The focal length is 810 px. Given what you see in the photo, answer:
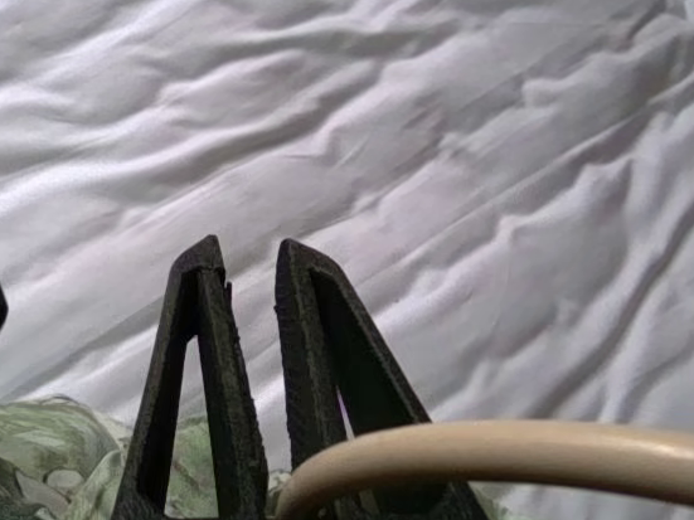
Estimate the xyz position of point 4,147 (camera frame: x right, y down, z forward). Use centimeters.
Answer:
(-21.7, -7.2, 49.1)

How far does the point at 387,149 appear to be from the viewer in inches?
20.95

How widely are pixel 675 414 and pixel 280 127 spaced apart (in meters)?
0.291

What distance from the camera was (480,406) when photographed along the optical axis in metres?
0.490

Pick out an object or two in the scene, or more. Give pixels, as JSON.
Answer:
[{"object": "hook", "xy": [581, 458]}]

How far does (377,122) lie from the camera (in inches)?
21.10

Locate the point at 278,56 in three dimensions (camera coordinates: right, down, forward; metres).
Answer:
(-0.046, -0.133, 0.538)

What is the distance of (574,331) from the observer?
51.4 cm

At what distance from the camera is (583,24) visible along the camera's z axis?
576mm

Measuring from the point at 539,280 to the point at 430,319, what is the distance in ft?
0.237

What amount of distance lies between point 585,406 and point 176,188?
10.84 inches

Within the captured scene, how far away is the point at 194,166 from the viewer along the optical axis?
508mm

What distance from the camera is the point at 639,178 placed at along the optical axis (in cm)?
55.0

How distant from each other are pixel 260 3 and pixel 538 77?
0.187 m

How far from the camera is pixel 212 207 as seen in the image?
502mm
